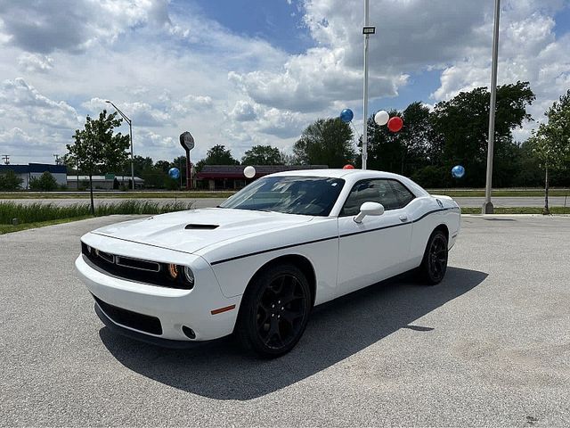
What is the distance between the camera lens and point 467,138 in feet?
193

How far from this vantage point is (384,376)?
2881mm

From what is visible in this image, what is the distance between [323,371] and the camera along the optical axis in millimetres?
2973

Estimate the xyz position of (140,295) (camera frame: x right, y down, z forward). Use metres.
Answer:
(-0.98, 0.55, 2.75)

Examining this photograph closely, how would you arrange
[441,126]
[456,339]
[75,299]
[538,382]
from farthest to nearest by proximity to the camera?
[441,126]
[75,299]
[456,339]
[538,382]

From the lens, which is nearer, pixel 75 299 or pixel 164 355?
pixel 164 355

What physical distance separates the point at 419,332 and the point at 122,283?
2602 millimetres

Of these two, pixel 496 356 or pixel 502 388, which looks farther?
pixel 496 356

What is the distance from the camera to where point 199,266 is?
262cm

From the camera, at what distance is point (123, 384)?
2.77 metres

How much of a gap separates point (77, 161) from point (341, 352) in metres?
17.2

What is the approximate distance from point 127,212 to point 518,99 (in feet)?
185

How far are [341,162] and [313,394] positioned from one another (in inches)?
3032

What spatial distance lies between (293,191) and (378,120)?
1205 centimetres

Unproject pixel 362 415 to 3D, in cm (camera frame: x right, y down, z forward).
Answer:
(46, 119, 241)

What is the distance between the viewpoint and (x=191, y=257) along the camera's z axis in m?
2.66

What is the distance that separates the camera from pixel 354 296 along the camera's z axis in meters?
4.00

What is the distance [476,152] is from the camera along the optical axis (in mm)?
59531

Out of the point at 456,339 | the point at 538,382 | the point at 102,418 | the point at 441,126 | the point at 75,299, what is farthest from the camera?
the point at 441,126

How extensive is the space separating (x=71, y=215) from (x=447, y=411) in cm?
1674

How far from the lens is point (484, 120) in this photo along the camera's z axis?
57.3 m

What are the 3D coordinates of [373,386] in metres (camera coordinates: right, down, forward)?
(0.60, 1.16, 2.75)

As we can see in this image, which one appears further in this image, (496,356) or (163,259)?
(496,356)
